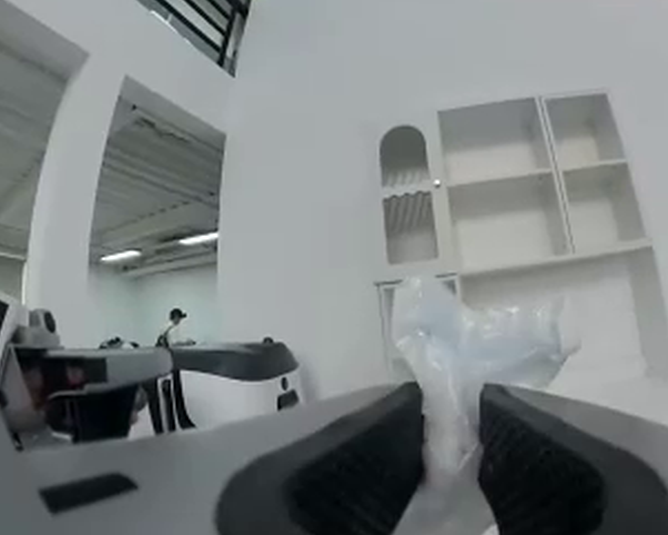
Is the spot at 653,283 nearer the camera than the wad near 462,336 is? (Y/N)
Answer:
N.
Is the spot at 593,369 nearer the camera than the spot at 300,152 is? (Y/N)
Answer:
Y.
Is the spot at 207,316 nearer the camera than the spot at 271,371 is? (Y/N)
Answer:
N.
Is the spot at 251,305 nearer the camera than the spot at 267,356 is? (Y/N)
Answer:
N.
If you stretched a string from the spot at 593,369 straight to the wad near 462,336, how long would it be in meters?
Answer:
About 1.34 m.
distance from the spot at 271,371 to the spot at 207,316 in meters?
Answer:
About 4.00 m.
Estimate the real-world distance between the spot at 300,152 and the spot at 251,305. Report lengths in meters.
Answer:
About 0.86 m.
